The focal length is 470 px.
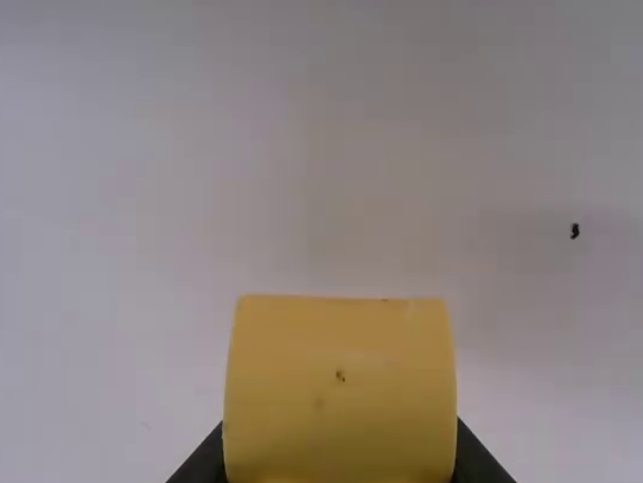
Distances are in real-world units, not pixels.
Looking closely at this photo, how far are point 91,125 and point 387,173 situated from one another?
0.072m

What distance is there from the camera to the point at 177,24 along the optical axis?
3.95 inches

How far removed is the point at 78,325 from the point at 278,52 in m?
0.107

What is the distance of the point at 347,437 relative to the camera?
65 mm

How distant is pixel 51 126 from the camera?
0.382ft

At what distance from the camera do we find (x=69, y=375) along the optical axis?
0.160 meters

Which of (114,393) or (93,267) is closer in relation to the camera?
(93,267)

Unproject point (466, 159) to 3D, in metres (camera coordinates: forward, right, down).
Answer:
(0.103, 0.033, -0.018)

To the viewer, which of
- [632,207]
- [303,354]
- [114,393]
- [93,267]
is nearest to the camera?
[303,354]

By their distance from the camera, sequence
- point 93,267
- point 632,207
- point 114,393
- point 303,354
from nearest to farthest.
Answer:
point 303,354
point 632,207
point 93,267
point 114,393

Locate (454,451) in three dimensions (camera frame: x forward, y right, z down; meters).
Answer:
(0.067, 0.020, 0.031)

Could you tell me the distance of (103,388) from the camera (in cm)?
16.0

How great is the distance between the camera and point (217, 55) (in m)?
0.102

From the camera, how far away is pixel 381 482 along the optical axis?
66 millimetres

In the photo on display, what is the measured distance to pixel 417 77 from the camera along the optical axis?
9.7 cm

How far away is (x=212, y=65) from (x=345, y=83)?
0.097ft

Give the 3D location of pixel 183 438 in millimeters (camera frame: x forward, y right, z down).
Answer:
(166, -50, 71)

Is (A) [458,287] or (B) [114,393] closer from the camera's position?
(A) [458,287]

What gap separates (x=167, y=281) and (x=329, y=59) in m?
0.076

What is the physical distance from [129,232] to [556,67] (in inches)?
4.34

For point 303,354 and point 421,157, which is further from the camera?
point 421,157

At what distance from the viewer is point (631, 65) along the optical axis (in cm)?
8.9

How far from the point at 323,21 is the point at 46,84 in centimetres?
6.7
